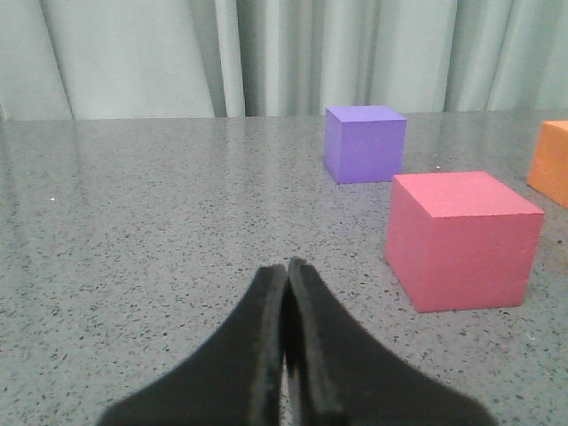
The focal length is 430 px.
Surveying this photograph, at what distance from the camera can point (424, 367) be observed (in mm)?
204

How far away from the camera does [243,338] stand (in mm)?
80

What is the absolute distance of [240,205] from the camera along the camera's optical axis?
1.193ft

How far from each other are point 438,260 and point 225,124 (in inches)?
16.89

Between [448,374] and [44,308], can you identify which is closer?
[448,374]

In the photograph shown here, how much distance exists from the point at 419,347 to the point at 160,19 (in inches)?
20.93

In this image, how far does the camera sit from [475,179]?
26.2 centimetres

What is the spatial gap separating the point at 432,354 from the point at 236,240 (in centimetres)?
15.1

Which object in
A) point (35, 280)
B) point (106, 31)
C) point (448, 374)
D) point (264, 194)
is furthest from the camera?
point (106, 31)

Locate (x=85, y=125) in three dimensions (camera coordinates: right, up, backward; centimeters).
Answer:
(-26.8, 9.1, -59.0)

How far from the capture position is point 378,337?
22.2 centimetres

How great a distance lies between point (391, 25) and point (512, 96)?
22.6 centimetres

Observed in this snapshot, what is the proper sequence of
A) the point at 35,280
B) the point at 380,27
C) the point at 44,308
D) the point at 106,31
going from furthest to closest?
1. the point at 380,27
2. the point at 106,31
3. the point at 35,280
4. the point at 44,308

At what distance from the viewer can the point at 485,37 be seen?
25.07 inches

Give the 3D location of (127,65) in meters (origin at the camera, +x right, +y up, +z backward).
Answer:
(-0.216, 0.176, -0.602)

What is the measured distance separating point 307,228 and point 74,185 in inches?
8.94

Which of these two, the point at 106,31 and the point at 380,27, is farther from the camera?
the point at 380,27

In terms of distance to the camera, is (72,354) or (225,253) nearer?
(72,354)

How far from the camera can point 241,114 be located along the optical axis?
0.658m

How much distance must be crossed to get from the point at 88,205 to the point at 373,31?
48.6 cm

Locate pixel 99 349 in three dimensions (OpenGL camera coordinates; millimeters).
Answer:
(-90, -76, -215)

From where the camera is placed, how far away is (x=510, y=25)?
2.098 feet

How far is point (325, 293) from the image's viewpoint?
0.100 metres
